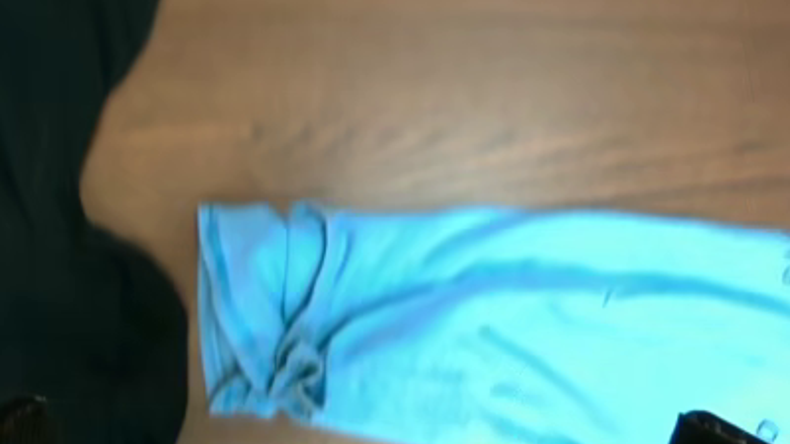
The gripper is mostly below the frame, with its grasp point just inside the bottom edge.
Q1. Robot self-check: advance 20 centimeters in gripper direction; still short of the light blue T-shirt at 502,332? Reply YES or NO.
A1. YES.

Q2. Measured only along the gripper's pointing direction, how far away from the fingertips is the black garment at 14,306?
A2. That'd be 27.7 centimeters.

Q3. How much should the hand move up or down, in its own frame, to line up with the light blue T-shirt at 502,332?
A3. Shift 20.4 centimeters down.

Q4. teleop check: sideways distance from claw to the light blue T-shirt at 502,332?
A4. Roughly 9.6 centimeters right.

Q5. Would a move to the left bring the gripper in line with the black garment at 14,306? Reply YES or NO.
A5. YES.

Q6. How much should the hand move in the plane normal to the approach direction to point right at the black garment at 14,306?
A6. Move 23.1 centimeters left and 17.2 centimeters down.

